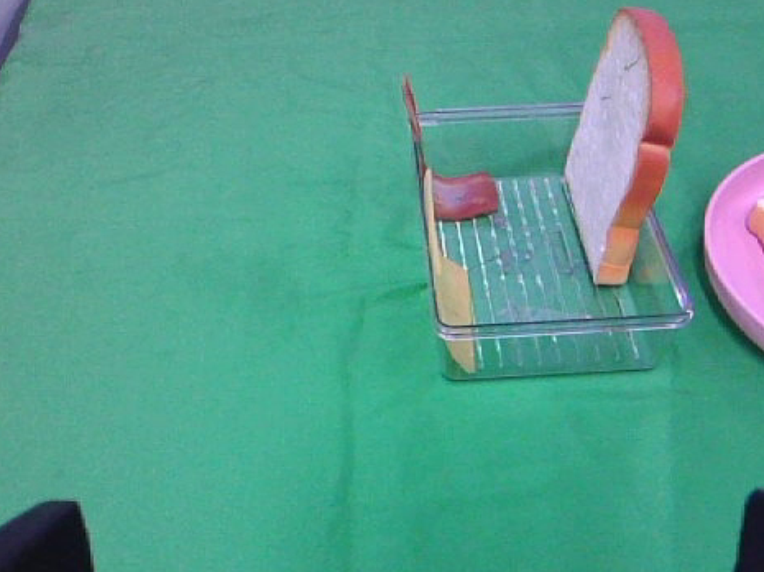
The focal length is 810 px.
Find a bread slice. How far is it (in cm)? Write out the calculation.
Position in the image: (618, 161)
Edge pixels: (588, 256), (663, 19)
Size in the image = √((663 - 588)² + (256 - 19)²) = 249 px
Physical size ≈ 13.7 cm
Depth = focal length · physical size / size in the image = 810 · 13.7 / 249 = 44.6 cm
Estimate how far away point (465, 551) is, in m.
0.38
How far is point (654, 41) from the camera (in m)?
0.41
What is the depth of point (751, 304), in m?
0.47
